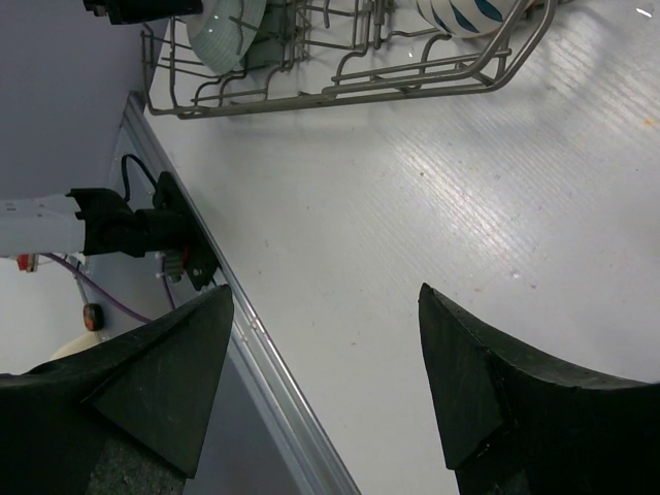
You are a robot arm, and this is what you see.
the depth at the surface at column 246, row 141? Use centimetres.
approx. 50.5 cm
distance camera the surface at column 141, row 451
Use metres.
approx. 0.082 m
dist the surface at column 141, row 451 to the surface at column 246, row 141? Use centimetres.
approx. 46.2 cm
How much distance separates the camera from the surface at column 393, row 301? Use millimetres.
approx. 372 mm
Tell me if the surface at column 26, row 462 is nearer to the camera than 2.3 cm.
no
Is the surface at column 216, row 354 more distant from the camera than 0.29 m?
no
